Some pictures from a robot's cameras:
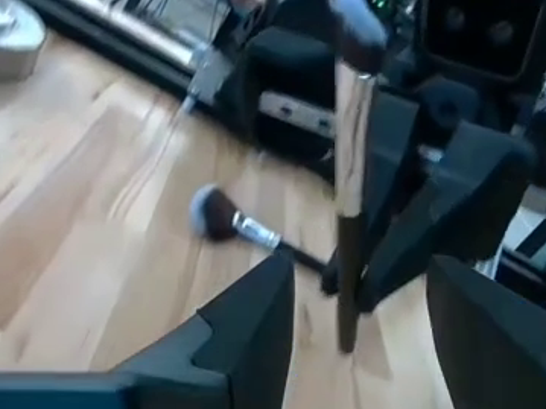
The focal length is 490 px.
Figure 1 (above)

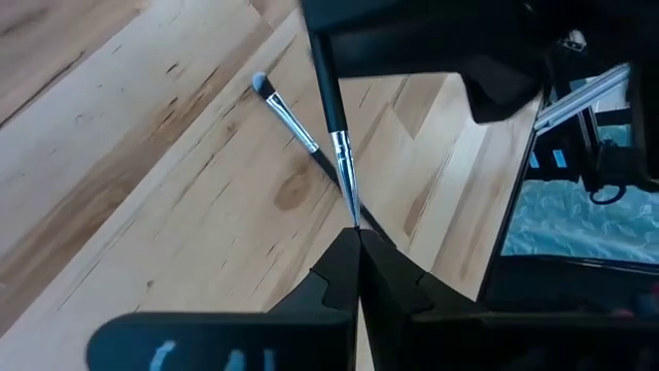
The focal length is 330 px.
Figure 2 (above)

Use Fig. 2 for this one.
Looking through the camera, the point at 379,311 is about 7.8 centimetres away.
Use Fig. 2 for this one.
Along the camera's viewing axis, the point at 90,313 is 13.1 centimetres out.
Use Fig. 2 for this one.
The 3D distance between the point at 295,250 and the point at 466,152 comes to 21.4 centimetres.
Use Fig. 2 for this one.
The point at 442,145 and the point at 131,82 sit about 24.0 centimetres from each other.
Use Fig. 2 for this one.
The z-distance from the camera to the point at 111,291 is 13.6 centimetres.
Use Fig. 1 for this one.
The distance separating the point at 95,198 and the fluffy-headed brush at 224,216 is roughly 10.3 centimetres.
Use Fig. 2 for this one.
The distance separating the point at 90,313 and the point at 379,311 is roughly 12.2 centimetres.
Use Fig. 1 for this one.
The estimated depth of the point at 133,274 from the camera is 33.8 centimetres.
